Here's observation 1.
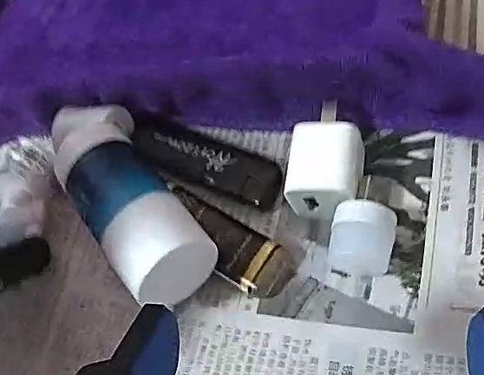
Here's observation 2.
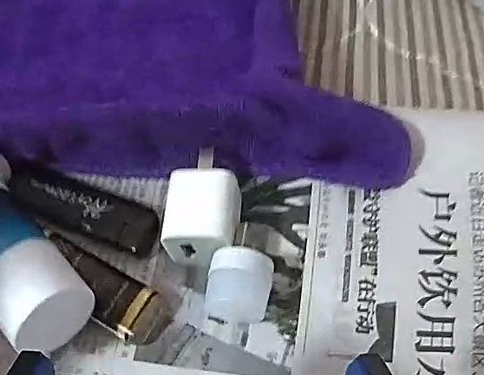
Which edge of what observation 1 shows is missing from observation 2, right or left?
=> Left.
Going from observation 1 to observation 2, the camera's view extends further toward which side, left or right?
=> Right.
